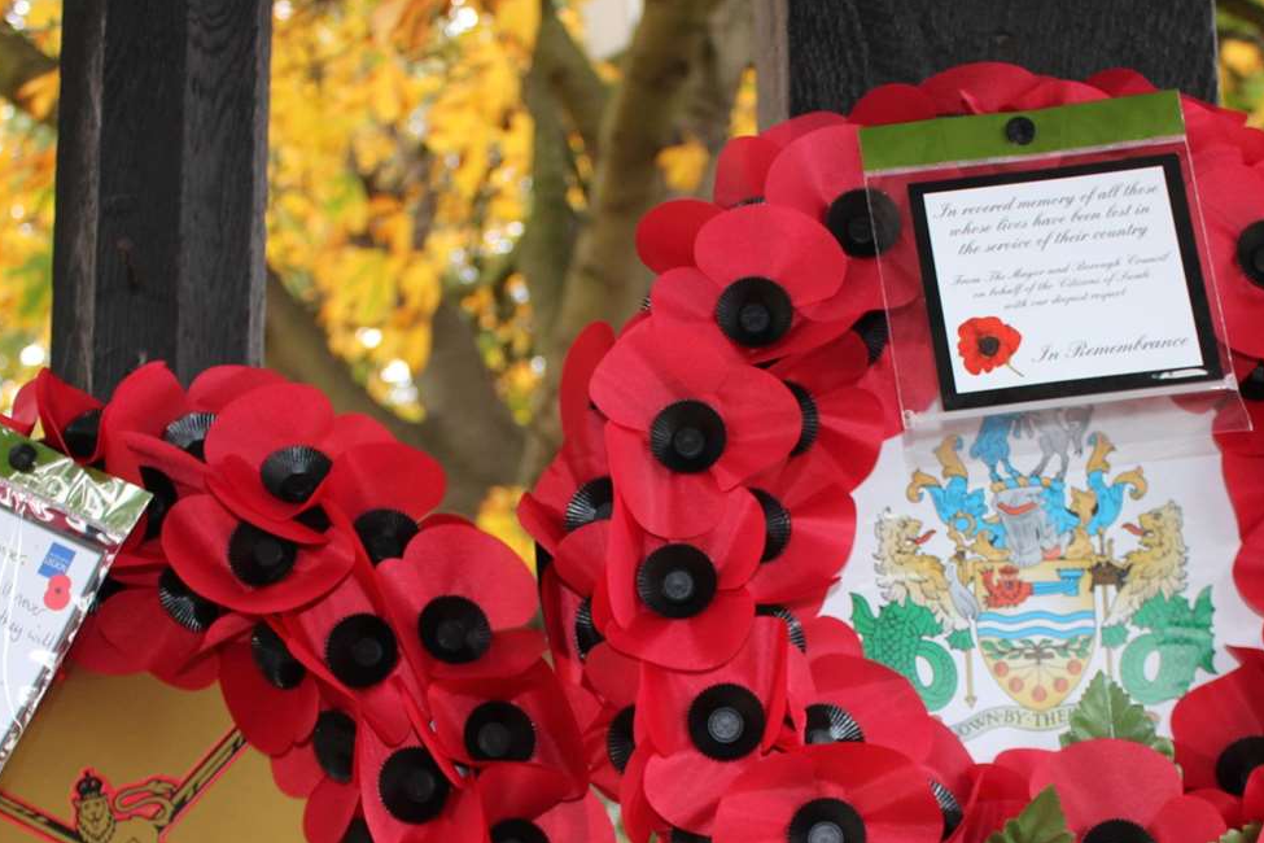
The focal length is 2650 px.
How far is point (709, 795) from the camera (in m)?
1.05
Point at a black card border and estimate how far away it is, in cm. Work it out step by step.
Pixel: (1067, 384)
Edges: (923, 296), (1201, 283)
Size in pixels = √((1201 - 923)² + (296 - 283)²) = 278 px
Actual size ≈ 11.5 cm
Distance = focal length · actual size / size in pixels = 2650 · 11.5 / 278 = 109.6 cm
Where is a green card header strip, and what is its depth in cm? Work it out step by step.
Pixel: (1044, 134)
Edges: (862, 151), (1182, 113)
Size in pixels = √((1182 - 862)² + (151 - 113)²) = 322 px
Actual size ≈ 13.6 cm
Distance = focal length · actual size / size in pixels = 2650 · 13.6 / 322 = 111.9 cm
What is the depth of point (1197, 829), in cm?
106.7
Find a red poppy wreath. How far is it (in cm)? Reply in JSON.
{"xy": [1111, 821], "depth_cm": 107.2}
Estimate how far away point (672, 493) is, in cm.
107.6
